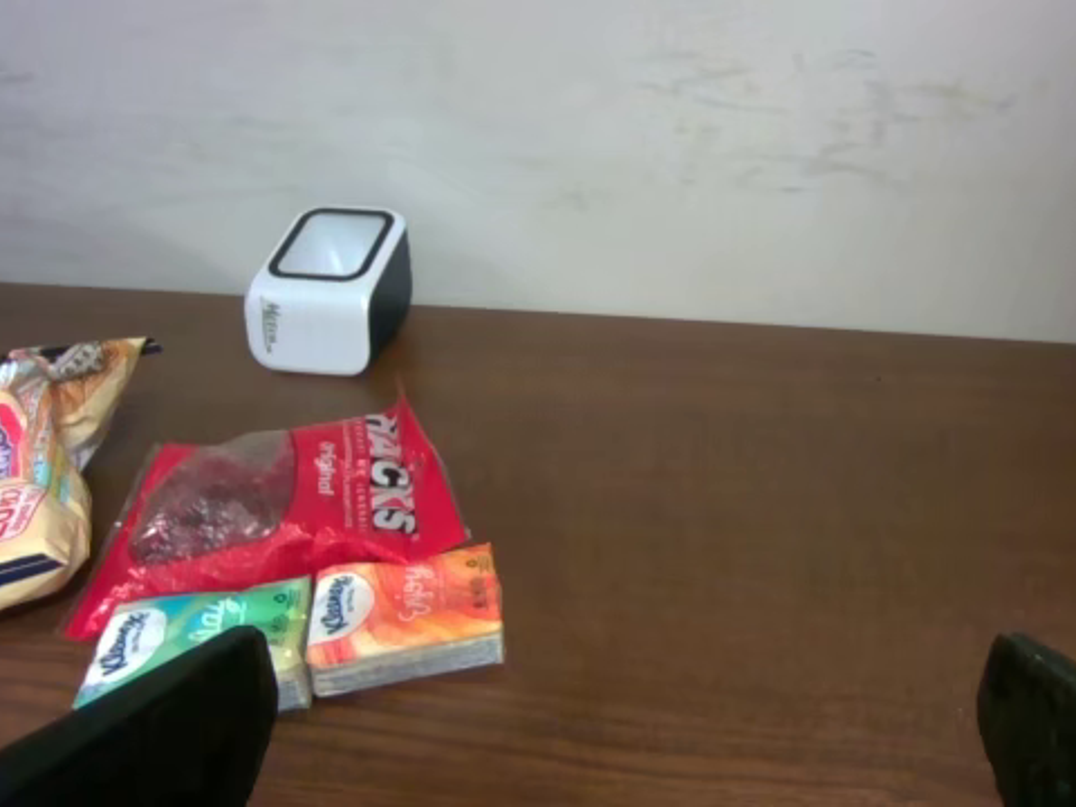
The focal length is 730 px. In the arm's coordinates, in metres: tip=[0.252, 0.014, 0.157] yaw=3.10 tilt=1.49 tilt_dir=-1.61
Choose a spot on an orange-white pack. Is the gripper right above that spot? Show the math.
Orange-white pack: pixel (14, 411)
Where the gripper would land: below the image
Error right in the image ≈ -0.293 m
Error up in the image ≈ 0.230 m
Image right, in the arm's axes = (cos(yaw), sin(yaw)) = (cos(3.10), sin(3.10)) = (-0.999, 0.042)
Image up, in the arm's axes = (-sin(yaw), cos(yaw)) = (-0.042, -0.999)
Move = error right · image right + error up · image up = -0.293 · (-0.999, 0.042) + 0.230 · (-0.042, -0.999) = (0.283, -0.242) m
Goal = tip + move = (0.252, 0.014) + (0.283, -0.242) = (0.535, -0.228) m
Distance to move = √(0.283² + (-0.242)²) = 0.372 m
Lined up (within 0.02 m)? 0.372 ≥ 0.02, so no
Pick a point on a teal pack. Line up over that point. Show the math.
Teal pack: pixel (160, 626)
Where the gripper would land: below the image
Error right in the image ≈ -0.176 m
Error up in the image ≈ 0.132 m
Image right, in the arm's axes = (cos(yaw), sin(yaw)) = (cos(3.10), sin(3.10)) = (-0.999, 0.042)
Image up, in the arm's axes = (-sin(yaw), cos(yaw)) = (-0.042, -0.999)
Move = error right · image right + error up · image up = -0.176 · (-0.999, 0.042) + 0.132 · (-0.042, -0.999) = (0.170, -0.139) m
Goal = tip + move = (0.252, 0.014) + (0.170, -0.139) = (0.422, -0.125) m
Distance to move = √(0.170² + (-0.139)²) = 0.220 m
Lined up already (within 0.02 m)? 0.220 ≥ 0.02, so no
